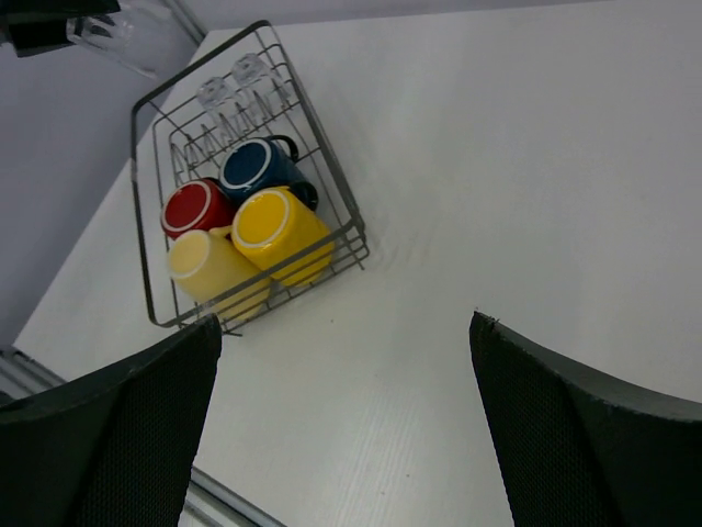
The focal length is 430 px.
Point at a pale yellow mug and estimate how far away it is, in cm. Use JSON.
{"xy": [205, 266], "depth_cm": 43.1}
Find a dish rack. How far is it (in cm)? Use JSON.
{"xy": [191, 147], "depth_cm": 71.1}
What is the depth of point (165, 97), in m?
0.870
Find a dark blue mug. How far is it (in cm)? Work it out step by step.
Pixel: (257, 165)
Endpoints: (221, 167), (301, 173)
Apparent span = √((301 - 221)² + (173 - 167)²) = 80 px
Real span ≈ 9.4 cm
Distance = focal length × real span / apparent span = 430 × 9.4 / 80 = 50.5 cm
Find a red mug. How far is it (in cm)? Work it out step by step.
Pixel: (199, 205)
Endpoints: (161, 215), (227, 199)
Apparent span = √((227 - 161)² + (215 - 199)²) = 68 px
Real span ≈ 8.3 cm
Distance = focal length × real span / apparent span = 430 × 8.3 / 68 = 52.5 cm
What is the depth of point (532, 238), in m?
0.441
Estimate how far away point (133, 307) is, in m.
0.625
